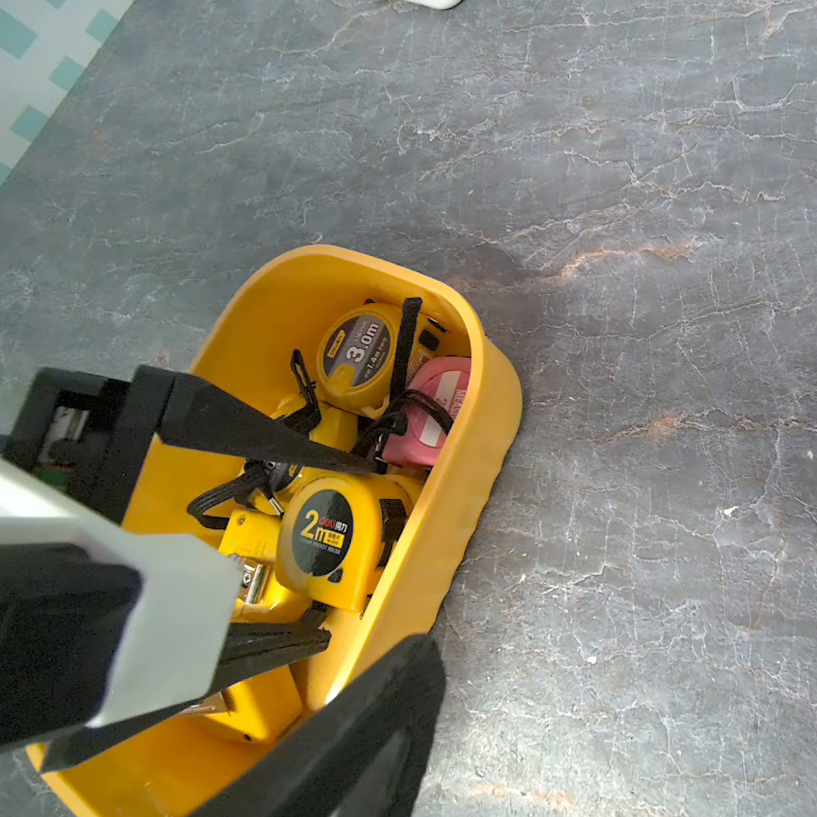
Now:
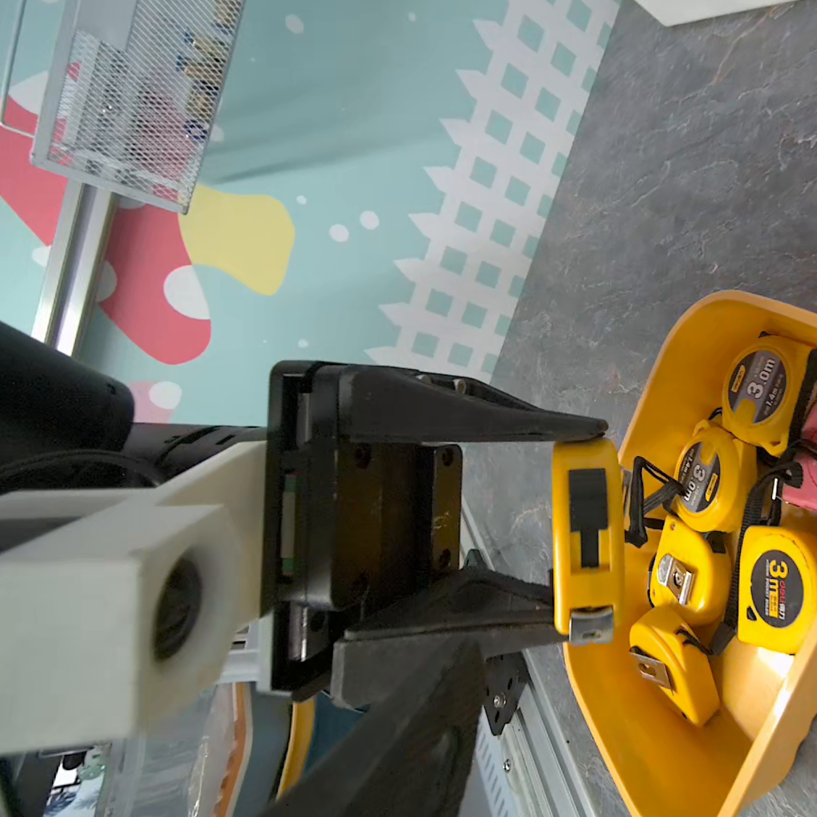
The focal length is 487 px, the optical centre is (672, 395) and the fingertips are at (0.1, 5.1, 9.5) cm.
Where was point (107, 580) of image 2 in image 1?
out of view
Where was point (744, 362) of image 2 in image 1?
[344, 327]
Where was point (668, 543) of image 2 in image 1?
[234, 541]
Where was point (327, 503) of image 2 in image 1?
out of view
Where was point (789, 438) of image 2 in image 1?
[391, 399]
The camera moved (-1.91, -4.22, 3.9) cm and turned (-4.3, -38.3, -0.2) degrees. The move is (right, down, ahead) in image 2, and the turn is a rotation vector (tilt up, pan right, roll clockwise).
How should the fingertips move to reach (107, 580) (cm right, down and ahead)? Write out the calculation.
In image 1: out of view, so can't triangulate
Depth by eye ≈ 8.1 cm
Right of the camera ≈ -9.4 cm
Down from the camera ≈ 2.9 cm
From the fingertips = (right, down, depth) − fingertips = (-9.4, 2.9, 8.1) − (0.1, 5.1, 9.5) = (-9.5, -2.2, -1.4) cm
Between the fingers? no
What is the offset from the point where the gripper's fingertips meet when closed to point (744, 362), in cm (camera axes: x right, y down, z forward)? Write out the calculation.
In image 1: (344, 327)
Lens distortion: small
With the camera's turn undone = (344, 327) rotated by (4.3, 38.3, 0.2) degrees = (708, 302)
Shift in y = 302 − 362 = -60 px
Pixels from centre = 302 − 395 = -93 px
Depth = (focal length × move down − pixels from centre × move ahead) ÷ shift = (487 × (-4.22) − (-93) × 3.9) ÷ (-60) = (-2055.14 − (-362.7)) ÷ (-60) = -1692.44 ÷ (-60) = 28.2 cm
Right of the camera = (x − centre x) × depth ÷ focal length = (744 − 672) × 28.2 ÷ 487 = 4.2 cm
Down from the camera = (y − centre y) × depth ÷ focal length = (362 − 395) × 28.2 ÷ 487 = -1.9 cm
From the fingertips = (right, down, depth) − fingertips = (4.2, -1.9, 28.2) − (0.1, 5.1, 9.5) = (4.1, -7.0, 18.7) cm
Between the fingers? no
